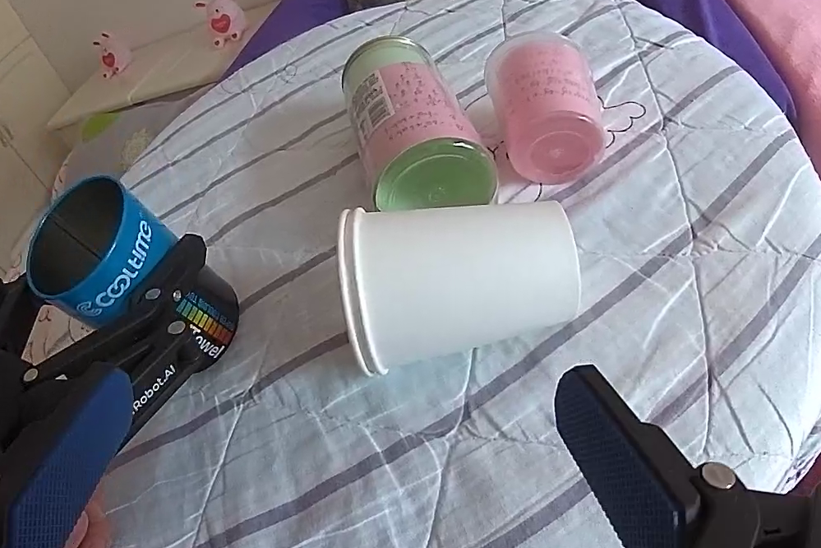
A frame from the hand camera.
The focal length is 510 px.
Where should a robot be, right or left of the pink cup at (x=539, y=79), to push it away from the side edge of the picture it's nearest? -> right
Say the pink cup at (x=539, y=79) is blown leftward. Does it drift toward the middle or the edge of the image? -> the middle
